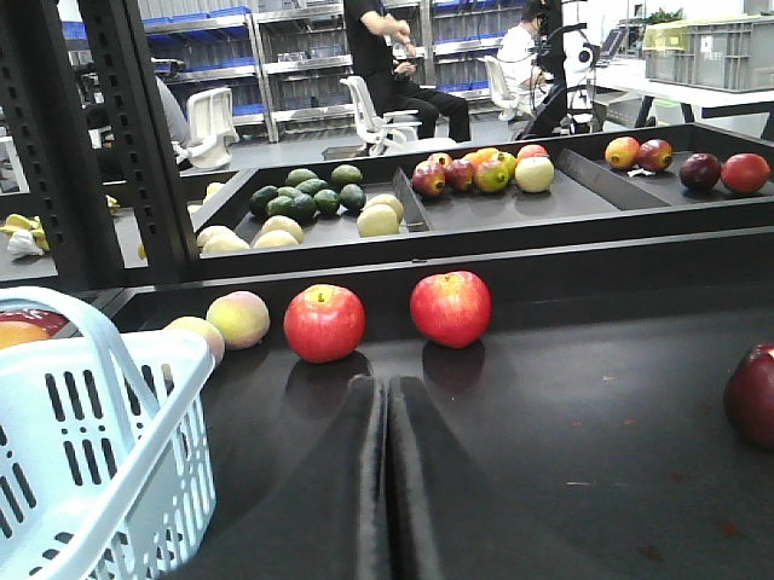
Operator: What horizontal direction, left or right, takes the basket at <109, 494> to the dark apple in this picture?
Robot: right
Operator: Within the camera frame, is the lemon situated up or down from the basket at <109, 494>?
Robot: up
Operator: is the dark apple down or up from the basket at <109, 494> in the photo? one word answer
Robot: up
